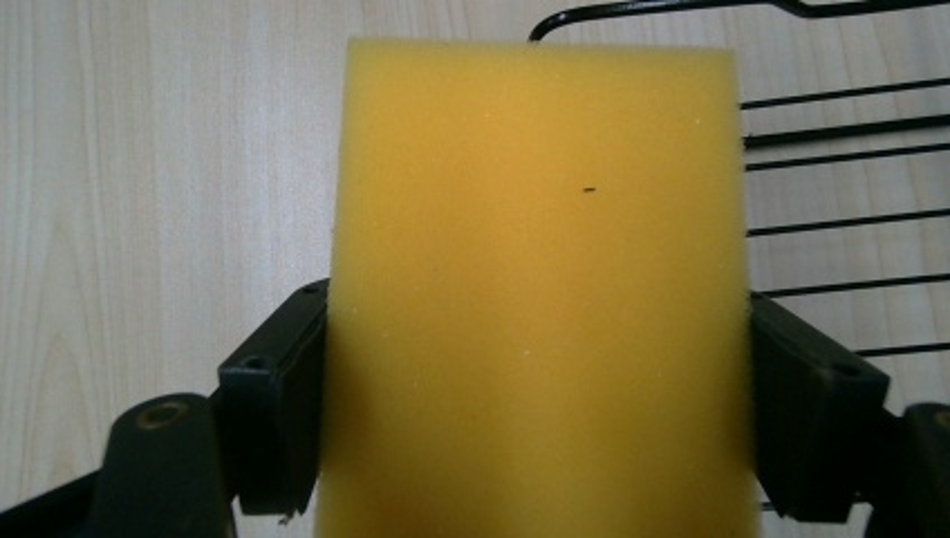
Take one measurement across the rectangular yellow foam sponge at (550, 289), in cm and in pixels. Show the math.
Actual size: about 6.7 cm
Opposite edges: (330, 289), (747, 289)
Size in pixels = 747 - 330 = 417 px
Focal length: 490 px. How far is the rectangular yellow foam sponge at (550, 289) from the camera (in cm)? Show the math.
Distance from the camera = focal length * actual size / size in pixels = 490 * 6.7 / 417 = 7.9 cm
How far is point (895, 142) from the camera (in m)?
0.167
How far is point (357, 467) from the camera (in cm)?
7.4
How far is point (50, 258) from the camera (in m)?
0.178
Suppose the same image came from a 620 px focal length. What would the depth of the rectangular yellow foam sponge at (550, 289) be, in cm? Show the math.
Distance from the camera = focal length * actual size / size in pixels = 620 * 6.7 / 417 = 10.0 cm
